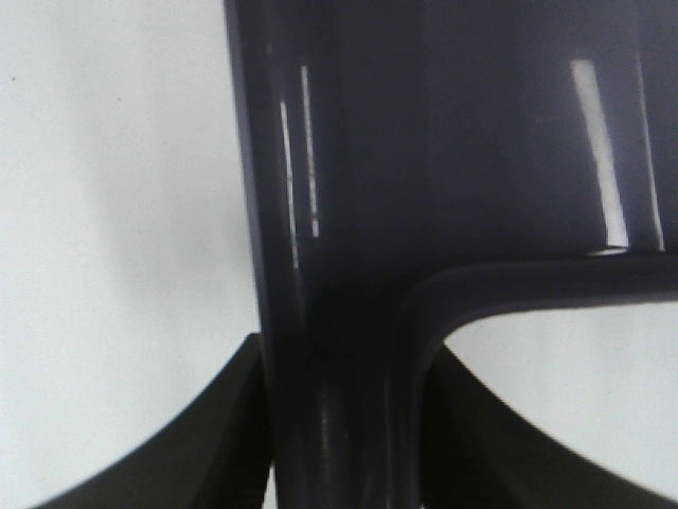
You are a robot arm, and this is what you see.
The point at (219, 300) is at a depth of 0.180 m.
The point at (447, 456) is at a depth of 0.094 m.
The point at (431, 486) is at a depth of 0.105 m.
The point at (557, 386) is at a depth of 0.188 m.
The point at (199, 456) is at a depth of 0.070 m.
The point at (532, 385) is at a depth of 0.188 m.
